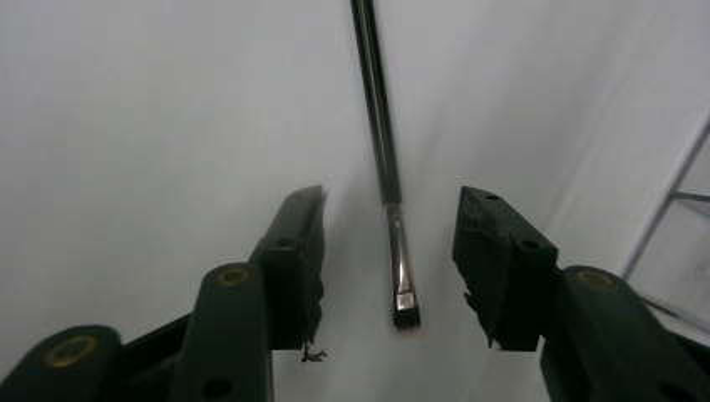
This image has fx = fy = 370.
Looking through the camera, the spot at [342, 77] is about 129 mm away.
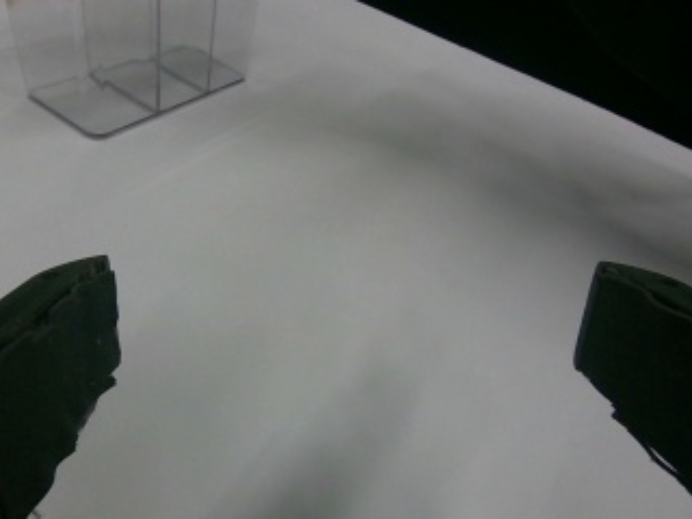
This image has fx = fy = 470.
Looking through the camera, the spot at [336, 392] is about 171 mm away.
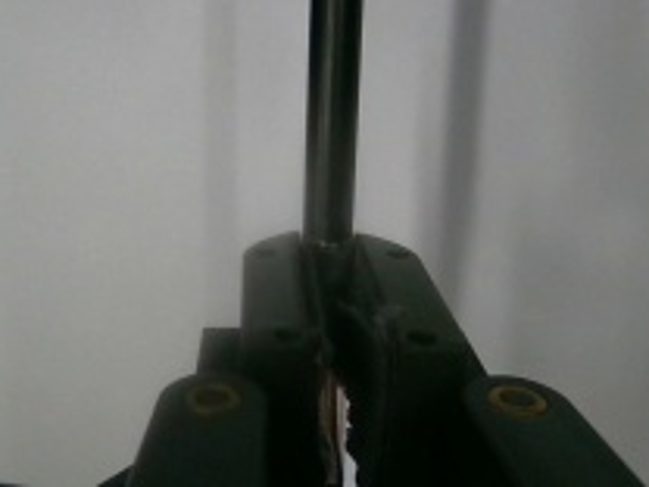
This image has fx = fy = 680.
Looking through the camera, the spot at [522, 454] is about 65 mm away.
